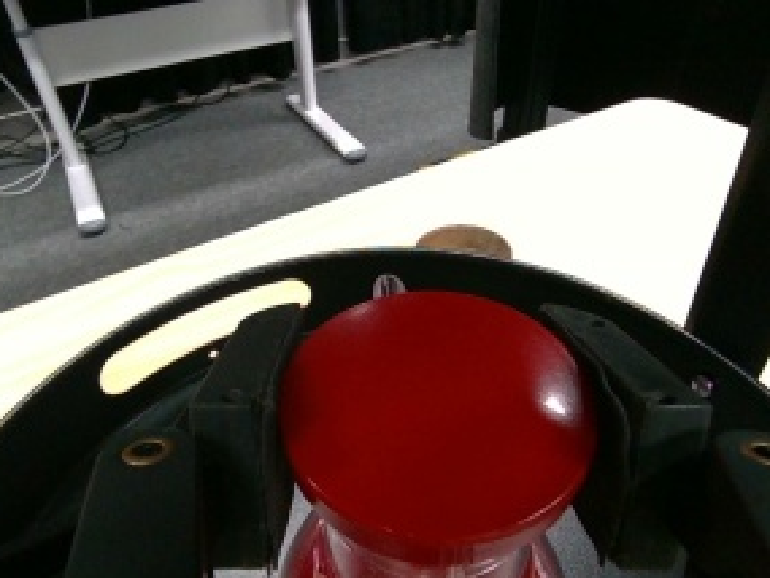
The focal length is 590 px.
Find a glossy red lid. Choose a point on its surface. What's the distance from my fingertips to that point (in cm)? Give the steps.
Where the fingertips would meet: at (423, 357), depth ~ 11.2 cm
Glossy red lid: at (436, 406), depth ~ 8.1 cm
Forward = object depth - fingertip depth = 8.1 - 11.2 = -3.1 cm
Right of the fingertips ~ -0.1 cm
Down from the fingertips ~ 0.5 cm
Distance = sqrt(forward**2 + right**2 + down**2) = sqrt((-3.1)**2 + (-0.1)**2 + 0.5**2) = 3.1 cm
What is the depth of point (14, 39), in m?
1.583
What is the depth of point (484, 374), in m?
0.086
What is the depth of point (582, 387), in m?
0.084
